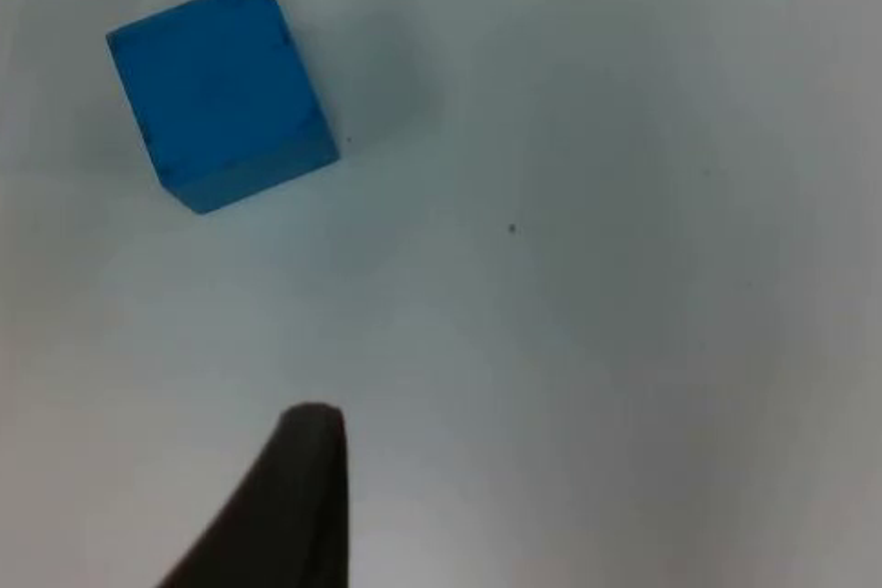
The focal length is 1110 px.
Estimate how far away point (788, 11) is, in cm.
36.4
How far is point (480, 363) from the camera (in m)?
0.34
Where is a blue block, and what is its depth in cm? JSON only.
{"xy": [219, 90], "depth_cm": 31.2}
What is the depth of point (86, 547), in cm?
33.7
